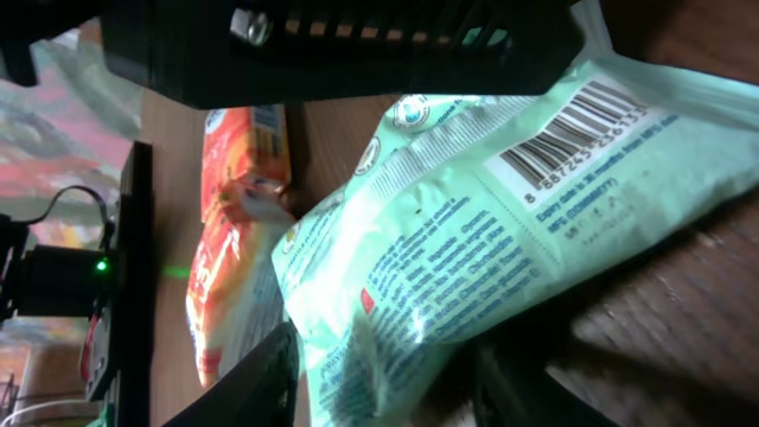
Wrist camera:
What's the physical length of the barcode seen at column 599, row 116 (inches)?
1.2 inches
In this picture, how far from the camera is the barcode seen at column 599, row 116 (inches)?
3.0 inches
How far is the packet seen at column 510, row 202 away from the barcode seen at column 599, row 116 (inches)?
1.0 inches
